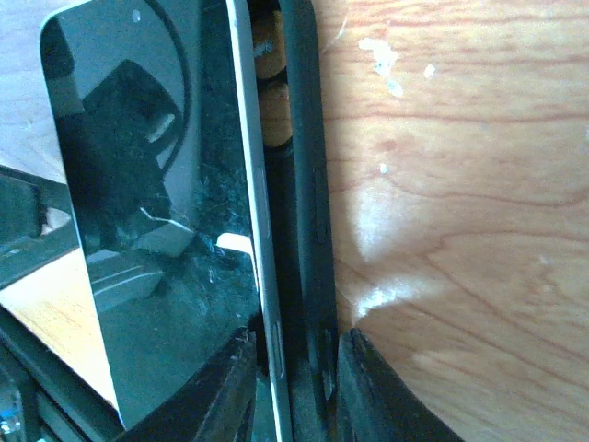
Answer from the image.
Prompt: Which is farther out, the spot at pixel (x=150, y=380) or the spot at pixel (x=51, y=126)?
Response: spot at pixel (x=51, y=126)

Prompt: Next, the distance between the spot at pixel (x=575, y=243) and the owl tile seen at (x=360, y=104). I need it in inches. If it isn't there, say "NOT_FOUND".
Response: NOT_FOUND

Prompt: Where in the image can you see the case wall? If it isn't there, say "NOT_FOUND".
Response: (x=304, y=184)

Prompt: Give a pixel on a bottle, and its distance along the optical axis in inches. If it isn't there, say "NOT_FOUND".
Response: NOT_FOUND

